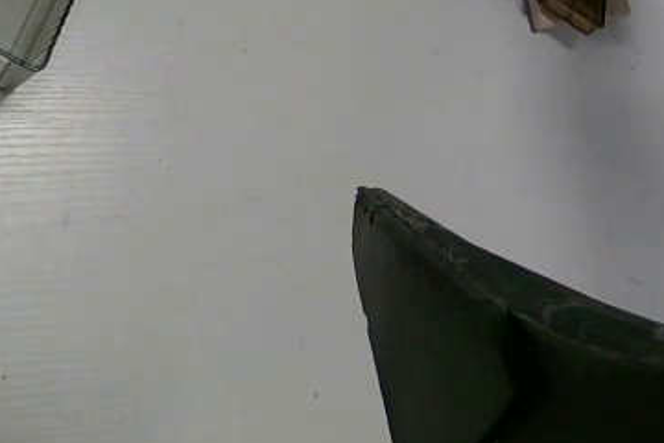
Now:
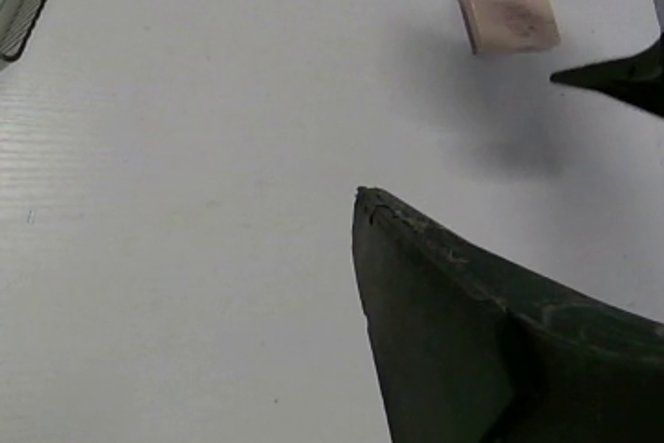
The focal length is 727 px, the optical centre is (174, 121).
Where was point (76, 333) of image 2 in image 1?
[113, 332]
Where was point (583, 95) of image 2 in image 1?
[655, 68]
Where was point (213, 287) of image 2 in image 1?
[251, 283]
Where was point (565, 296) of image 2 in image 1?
on the gripper
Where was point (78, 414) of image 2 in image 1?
[116, 411]
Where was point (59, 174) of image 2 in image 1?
[94, 176]
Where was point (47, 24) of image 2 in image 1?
[78, 25]
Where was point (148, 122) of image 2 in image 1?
[183, 119]
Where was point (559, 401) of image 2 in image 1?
on the gripper
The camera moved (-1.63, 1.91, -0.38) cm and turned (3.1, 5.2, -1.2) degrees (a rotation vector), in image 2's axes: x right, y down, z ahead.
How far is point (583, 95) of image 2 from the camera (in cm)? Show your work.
Same point in image 1: (655, 68)
Lens distortion: too large to triangulate
Depth: about 60.4 cm
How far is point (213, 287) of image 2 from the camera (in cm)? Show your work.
Same point in image 1: (251, 283)
Lens distortion: small
With the camera's turn undone = (251, 283) rotated by (-3.1, -5.2, 1.2) degrees = (181, 325)
Shift in y = 325 - 287 = 38 px
Pixels from centre = 325 - 121 = 204 px
Depth = (focal length * move down - pixels from centre * move ahead) / shift = (727 * 1.91 - 204 * (-0.38)) / 38 = (1388.57 - (-77.52)) / 38 = 1466.09 / 38 = 38.6 cm
